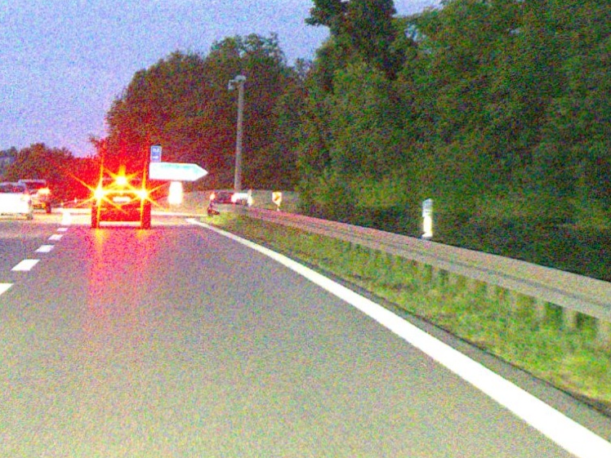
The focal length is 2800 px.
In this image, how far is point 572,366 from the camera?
22761 millimetres

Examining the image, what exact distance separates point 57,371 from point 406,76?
56.7 meters

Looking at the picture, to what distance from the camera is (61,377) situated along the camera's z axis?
21.2m

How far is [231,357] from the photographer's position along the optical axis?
77.6 ft

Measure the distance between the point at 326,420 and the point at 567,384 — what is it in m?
3.63

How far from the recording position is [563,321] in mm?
27861

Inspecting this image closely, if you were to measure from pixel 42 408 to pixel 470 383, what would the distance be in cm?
384

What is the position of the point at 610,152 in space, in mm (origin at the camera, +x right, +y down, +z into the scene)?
(5657, -1407, 52080)

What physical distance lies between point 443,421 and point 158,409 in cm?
200

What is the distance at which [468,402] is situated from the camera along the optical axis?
18.9 meters

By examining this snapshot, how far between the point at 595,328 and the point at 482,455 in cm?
1043

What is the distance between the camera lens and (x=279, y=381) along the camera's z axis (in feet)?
69.0

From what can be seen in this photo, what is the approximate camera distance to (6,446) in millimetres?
15876

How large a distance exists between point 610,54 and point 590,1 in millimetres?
2042

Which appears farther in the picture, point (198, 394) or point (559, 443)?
point (198, 394)

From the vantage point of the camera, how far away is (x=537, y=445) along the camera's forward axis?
16.2m

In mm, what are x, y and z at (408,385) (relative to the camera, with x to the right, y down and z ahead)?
(750, 1142, 20580)

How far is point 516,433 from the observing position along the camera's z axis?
16744 millimetres

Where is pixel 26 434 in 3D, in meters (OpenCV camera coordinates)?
(-1.64, 1.21, 16.45)
